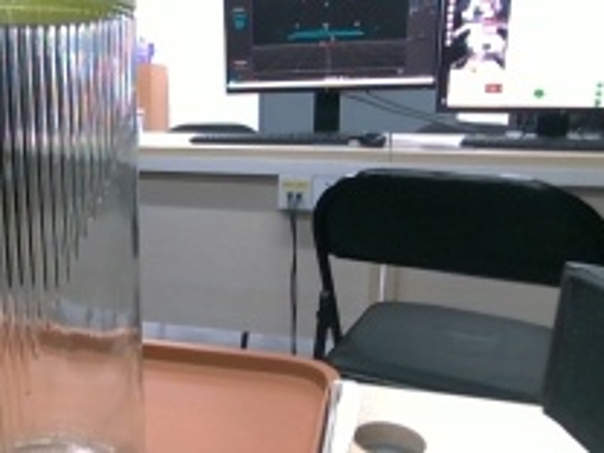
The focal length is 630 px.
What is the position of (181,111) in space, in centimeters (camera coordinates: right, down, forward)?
(-88.0, -83.2, 452.0)

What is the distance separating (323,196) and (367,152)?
20.79 inches

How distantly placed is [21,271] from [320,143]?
4.973 feet

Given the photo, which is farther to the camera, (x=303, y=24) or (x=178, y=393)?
(x=303, y=24)

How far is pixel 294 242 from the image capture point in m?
1.58

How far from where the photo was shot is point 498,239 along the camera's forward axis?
98.5 centimetres

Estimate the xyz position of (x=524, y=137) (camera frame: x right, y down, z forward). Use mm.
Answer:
(547, -223, 1735)

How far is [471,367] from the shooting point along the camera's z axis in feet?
3.62

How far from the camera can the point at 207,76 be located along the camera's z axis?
440.9cm

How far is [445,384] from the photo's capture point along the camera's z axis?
1.06 meters

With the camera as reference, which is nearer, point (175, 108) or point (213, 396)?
point (213, 396)

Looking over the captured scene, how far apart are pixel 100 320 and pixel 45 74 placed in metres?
0.08

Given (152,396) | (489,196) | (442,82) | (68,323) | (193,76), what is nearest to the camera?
(68,323)

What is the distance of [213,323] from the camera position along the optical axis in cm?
166.6

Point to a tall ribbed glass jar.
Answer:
(24, 245)

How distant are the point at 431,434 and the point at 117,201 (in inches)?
13.90

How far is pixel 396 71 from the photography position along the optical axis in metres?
1.82

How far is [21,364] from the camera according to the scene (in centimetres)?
18.9
